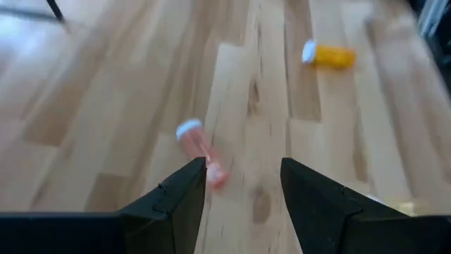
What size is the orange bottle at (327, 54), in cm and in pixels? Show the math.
Actual span ≈ 6.9 cm
Endpoints: (303, 50), (355, 59)
Apparent span = √((355 - 303)² + (59 - 50)²) = 53 px
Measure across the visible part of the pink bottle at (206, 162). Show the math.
Actual span ≈ 7.0 cm
Endpoints: (184, 122), (221, 187)
Apparent span = √((221 - 184)² + (187 - 122)²) = 75 px
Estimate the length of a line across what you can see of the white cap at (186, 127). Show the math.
Actual span ≈ 2.6 cm
Endpoints: (175, 134), (199, 120)
Apparent span = √((199 - 175)² + (134 - 120)²) = 28 px
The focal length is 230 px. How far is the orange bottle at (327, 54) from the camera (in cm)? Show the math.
Distance from the camera = focal length · actual span / apparent span = 230 · 6.9 / 53 = 29.9 cm
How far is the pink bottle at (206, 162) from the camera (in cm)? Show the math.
Distance from the camera = focal length · actual span / apparent span = 230 · 7.0 / 75 = 21.5 cm
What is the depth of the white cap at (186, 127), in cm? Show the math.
Distance from the camera = focal length · actual span / apparent span = 230 · 2.6 / 28 = 21.4 cm
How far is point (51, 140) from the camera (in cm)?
21.5
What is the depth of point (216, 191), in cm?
21.1
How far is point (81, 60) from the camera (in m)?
0.26
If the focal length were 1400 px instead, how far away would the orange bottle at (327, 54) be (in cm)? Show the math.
Distance from the camera = focal length · actual span / apparent span = 1400 · 6.9 / 53 = 182.3 cm
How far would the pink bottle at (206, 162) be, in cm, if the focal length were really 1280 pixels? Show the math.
Distance from the camera = focal length · actual span / apparent span = 1280 · 7.0 / 75 = 119.5 cm
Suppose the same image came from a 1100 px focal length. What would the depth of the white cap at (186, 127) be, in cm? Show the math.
Distance from the camera = focal length · actual span / apparent span = 1100 · 2.6 / 28 = 102.1 cm
